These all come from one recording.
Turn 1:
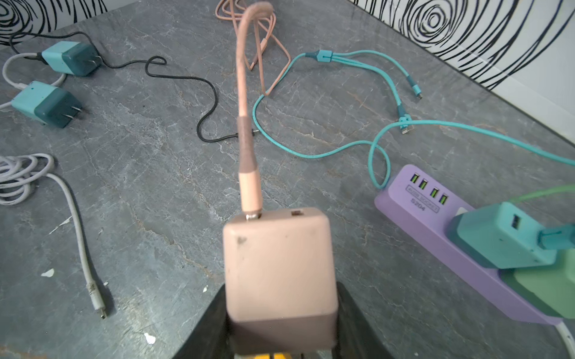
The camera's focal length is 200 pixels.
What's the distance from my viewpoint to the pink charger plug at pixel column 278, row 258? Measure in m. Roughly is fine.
0.07 meters
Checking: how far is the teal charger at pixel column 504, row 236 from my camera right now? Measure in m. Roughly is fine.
0.14 meters
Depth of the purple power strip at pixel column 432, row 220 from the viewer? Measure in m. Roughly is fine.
0.19 meters
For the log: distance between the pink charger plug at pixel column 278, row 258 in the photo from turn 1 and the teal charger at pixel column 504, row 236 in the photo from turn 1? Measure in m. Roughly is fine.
0.18 meters
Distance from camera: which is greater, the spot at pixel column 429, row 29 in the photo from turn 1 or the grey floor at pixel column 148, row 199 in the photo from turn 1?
the spot at pixel column 429, row 29 in the photo from turn 1
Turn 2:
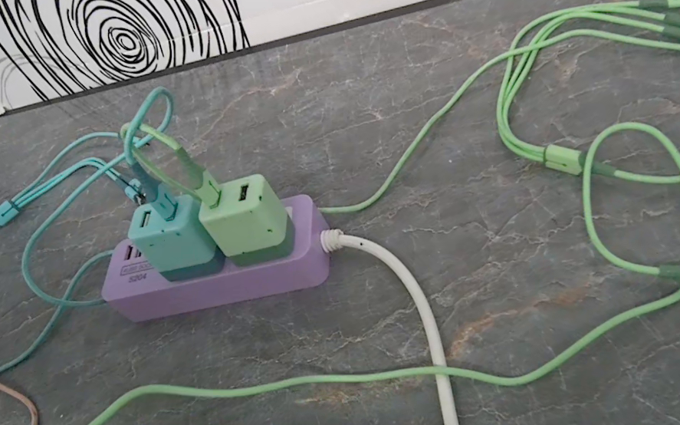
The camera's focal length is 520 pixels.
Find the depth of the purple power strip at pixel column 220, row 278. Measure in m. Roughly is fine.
0.33 meters
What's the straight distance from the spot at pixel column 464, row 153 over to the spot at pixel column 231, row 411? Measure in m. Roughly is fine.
0.22 meters
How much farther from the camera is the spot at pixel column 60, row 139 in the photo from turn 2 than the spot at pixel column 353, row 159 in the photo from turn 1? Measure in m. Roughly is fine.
0.32 meters
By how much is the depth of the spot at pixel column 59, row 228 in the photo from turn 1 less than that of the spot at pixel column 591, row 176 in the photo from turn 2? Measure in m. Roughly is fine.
0.10 meters
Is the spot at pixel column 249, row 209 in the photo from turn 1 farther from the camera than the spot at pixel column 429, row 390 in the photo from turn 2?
no
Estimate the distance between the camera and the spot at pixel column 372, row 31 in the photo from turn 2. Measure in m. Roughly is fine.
0.47 meters
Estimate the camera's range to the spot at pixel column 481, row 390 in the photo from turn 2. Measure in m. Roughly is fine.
0.26 meters
